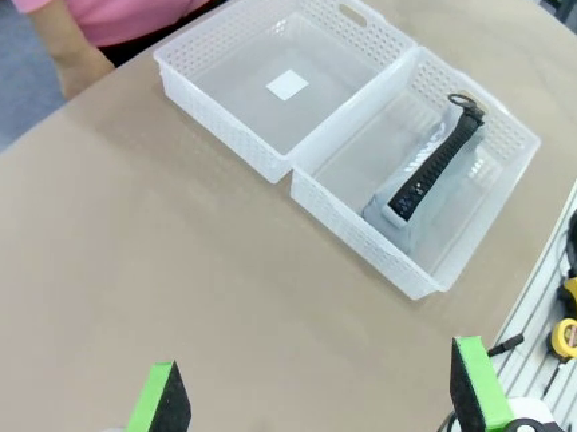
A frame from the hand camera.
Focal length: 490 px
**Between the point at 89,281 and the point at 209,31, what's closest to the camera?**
point at 89,281

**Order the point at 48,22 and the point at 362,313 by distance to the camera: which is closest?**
point at 362,313

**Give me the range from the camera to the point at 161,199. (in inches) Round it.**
21

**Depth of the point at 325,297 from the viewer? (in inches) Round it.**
21

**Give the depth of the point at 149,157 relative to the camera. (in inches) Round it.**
22

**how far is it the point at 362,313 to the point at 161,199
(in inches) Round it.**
10

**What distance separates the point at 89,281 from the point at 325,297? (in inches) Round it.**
10

